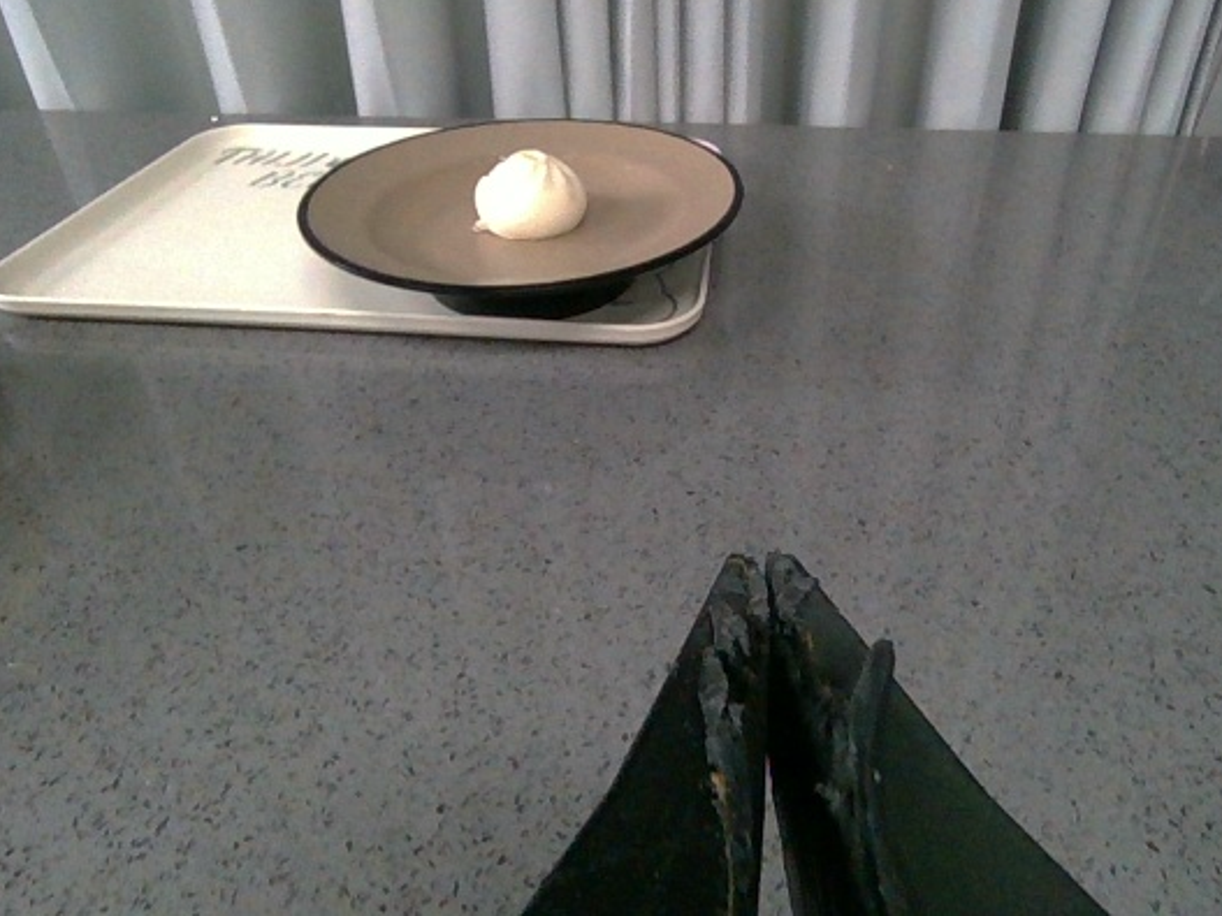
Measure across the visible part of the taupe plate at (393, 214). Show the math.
Actual size: about 21.1 cm
Edges: (300, 217), (733, 217)
Size in the image = 733 - 300 = 433 px
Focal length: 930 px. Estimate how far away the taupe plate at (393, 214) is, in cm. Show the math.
Distance = focal length * actual size / size in the image = 930 * 21.1 / 433 = 45.3 cm
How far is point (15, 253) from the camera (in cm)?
49.6
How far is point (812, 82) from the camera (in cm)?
72.5
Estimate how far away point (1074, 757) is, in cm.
25.8
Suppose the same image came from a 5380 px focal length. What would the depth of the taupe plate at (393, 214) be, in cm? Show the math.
Distance = focal length * actual size / size in the image = 5380 * 21.1 / 433 = 262.2 cm
